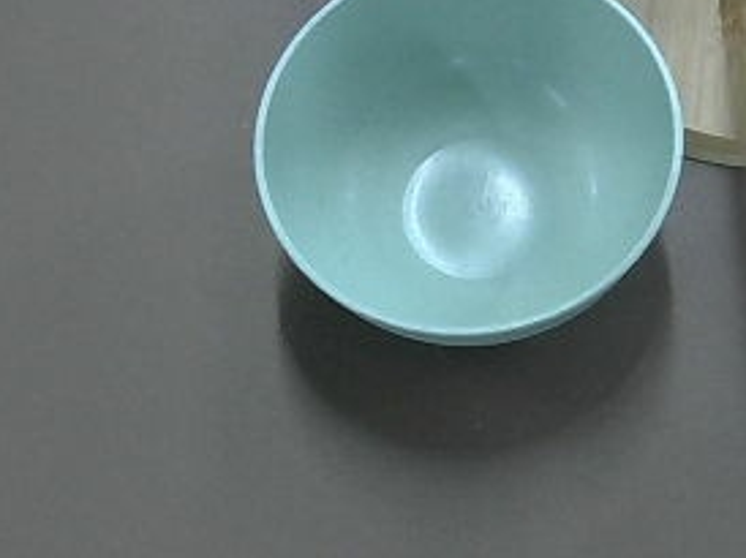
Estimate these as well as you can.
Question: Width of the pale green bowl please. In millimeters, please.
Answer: I'd say 132 millimetres.

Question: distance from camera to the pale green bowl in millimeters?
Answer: Roughly 441 millimetres.

